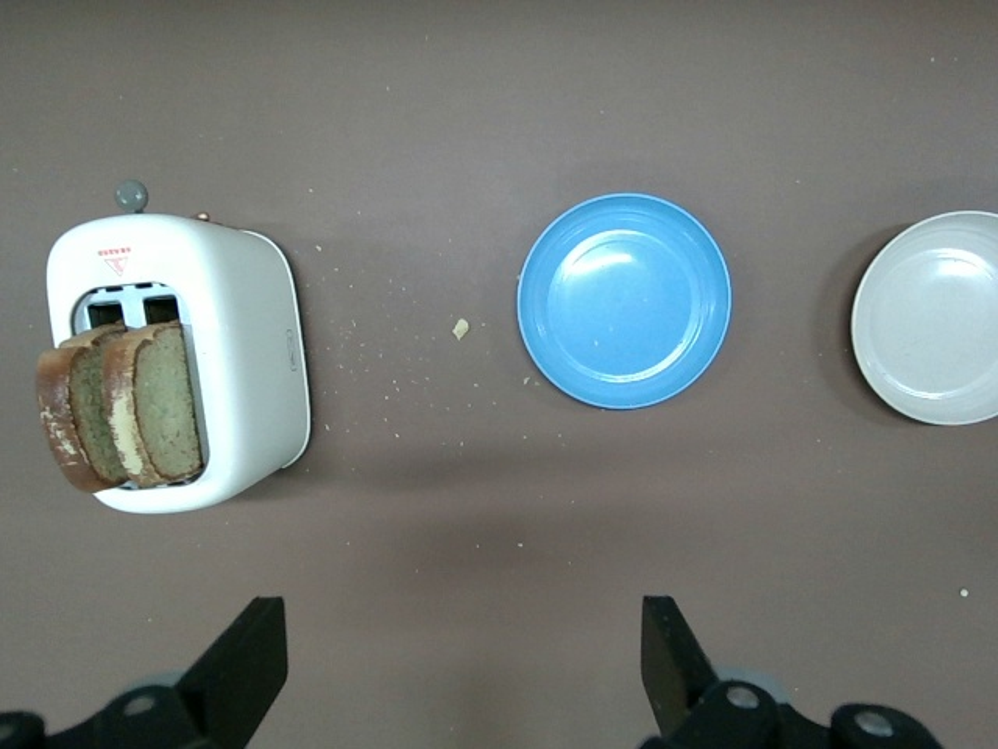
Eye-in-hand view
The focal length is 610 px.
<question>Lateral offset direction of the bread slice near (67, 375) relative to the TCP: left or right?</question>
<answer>left</answer>
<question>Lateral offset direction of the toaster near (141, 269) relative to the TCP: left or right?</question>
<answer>left</answer>
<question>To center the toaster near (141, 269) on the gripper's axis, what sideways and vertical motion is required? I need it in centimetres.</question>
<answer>left by 25 centimetres, then up by 12 centimetres</answer>
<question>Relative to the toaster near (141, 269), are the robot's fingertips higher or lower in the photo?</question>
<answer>lower</answer>
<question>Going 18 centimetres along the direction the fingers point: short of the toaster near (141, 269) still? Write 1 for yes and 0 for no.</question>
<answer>1</answer>
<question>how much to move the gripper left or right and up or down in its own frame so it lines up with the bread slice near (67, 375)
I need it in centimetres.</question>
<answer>left by 26 centimetres, then up by 5 centimetres</answer>
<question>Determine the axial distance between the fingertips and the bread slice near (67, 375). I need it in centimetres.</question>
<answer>22 centimetres</answer>
